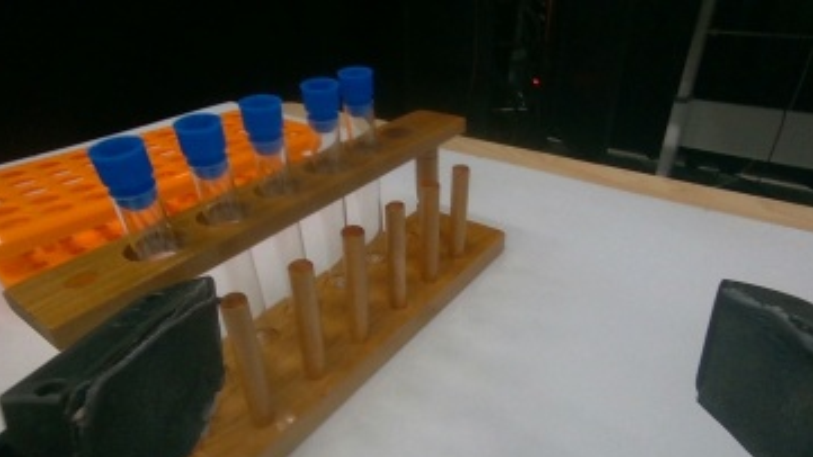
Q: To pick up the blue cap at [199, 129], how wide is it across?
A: around 0.015 m
